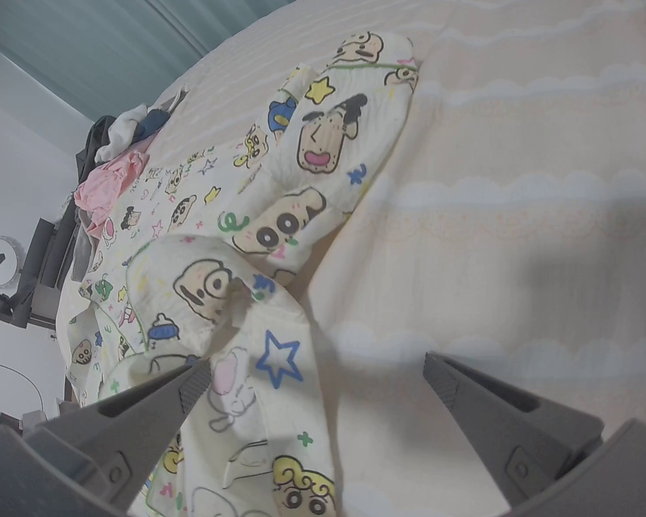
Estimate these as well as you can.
The estimated depth of point <116, 158> from the camera is 426 mm.
Checking point <424, 216> against point <444, 433>, the farther from the camera turns out to be point <424, 216>.
Measured in 3D, the distance from point <116, 158> to point <424, 216> is 713 mm.
The camera sees point <359, 289> at a depth of 112 mm.
